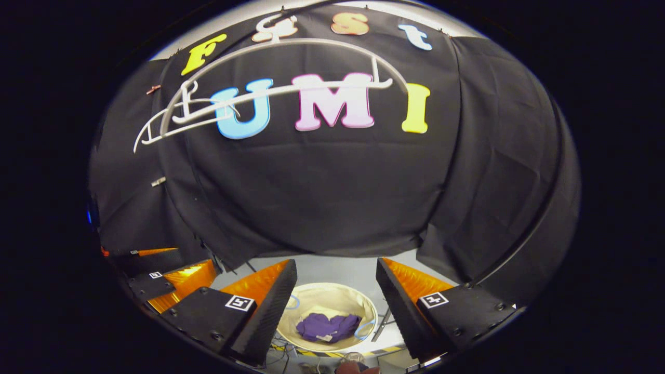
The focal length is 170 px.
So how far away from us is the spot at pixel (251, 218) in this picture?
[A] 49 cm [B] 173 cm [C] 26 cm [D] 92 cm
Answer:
D
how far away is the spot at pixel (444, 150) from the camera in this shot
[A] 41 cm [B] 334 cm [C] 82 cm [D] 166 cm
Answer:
C
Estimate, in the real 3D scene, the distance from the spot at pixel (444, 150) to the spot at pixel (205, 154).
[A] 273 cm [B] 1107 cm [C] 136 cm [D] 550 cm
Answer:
C
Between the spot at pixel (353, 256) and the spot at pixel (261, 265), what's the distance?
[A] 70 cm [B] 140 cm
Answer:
A
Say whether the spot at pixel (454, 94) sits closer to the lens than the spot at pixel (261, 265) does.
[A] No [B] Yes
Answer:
B
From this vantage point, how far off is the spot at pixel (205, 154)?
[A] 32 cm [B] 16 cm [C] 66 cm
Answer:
C
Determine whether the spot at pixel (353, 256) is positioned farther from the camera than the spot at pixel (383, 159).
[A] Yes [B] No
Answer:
A
